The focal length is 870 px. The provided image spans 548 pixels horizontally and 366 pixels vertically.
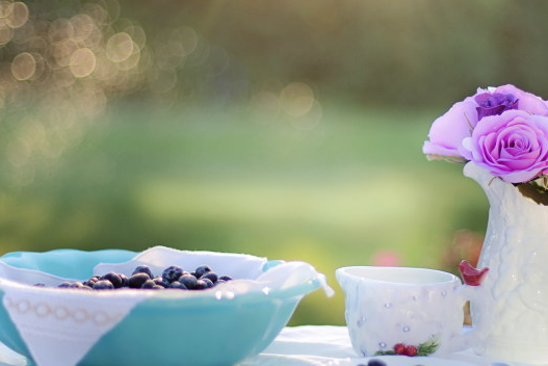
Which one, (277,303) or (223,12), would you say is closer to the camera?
(277,303)

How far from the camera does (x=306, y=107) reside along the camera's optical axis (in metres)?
7.19

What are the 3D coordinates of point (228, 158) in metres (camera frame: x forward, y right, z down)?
(5.90, -0.30, -0.16)

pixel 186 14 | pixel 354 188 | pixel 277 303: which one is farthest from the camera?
pixel 186 14

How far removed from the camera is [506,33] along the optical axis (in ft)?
25.7

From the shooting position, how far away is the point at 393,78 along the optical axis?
7611mm

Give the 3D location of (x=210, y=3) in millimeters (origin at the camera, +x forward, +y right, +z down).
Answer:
(7334, -525, -1502)

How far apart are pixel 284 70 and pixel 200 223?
99.1 inches

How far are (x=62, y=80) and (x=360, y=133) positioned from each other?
2383mm

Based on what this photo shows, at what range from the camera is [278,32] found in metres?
7.37

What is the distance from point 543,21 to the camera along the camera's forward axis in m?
7.79

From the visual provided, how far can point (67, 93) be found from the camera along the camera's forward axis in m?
5.60

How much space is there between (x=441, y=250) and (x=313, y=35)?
211 inches

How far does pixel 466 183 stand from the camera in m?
6.14

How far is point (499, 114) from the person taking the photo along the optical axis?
3.09 feet

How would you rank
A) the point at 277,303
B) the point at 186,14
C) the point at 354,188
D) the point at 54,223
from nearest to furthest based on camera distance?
1. the point at 277,303
2. the point at 54,223
3. the point at 354,188
4. the point at 186,14

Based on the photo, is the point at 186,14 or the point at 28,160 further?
the point at 186,14

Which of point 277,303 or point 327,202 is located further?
point 327,202

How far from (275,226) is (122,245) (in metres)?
0.92

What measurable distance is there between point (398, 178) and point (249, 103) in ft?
4.27

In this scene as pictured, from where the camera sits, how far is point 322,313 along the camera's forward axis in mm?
3523

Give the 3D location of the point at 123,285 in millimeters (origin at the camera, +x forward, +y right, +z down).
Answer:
(935, -158, 108)

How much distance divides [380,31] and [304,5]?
2.31 ft
